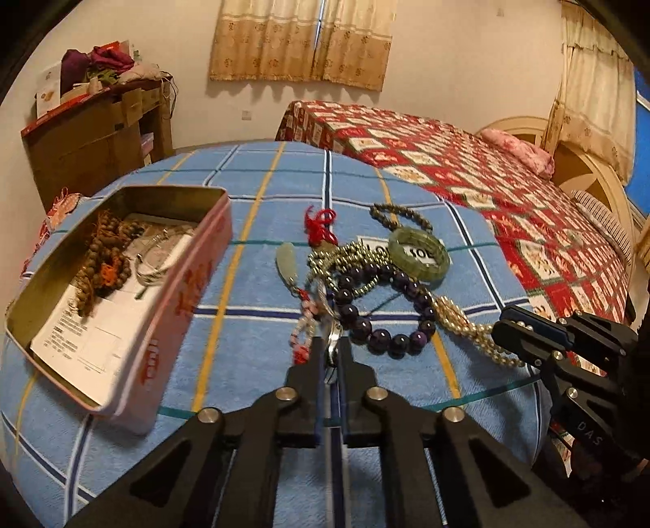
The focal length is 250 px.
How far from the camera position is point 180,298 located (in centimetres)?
13.7

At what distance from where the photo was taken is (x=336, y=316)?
169 mm

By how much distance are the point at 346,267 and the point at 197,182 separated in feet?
0.78

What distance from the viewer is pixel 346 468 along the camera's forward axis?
0.337ft

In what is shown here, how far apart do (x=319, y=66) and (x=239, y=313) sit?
2.19m

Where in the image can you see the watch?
(334,345)

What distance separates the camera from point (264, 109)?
172.2 cm

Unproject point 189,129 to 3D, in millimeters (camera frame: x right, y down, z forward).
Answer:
(-1174, -1279, 1603)

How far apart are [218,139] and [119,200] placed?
2.09 meters

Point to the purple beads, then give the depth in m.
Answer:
(378, 309), 0.189 m

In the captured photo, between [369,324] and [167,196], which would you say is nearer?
[369,324]

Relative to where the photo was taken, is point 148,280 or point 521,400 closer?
point 521,400

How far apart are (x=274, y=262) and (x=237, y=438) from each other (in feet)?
0.52

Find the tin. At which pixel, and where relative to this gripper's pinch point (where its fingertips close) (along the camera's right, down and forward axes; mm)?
(191,284), offset (-92, -32, 21)

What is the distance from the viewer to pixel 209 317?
161mm

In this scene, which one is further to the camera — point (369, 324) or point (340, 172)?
point (340, 172)

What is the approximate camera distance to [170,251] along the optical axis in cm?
19.5

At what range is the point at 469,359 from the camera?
0.16m

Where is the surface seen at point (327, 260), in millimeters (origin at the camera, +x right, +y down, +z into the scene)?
(0, -16, 202)

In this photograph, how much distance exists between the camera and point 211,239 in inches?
6.86
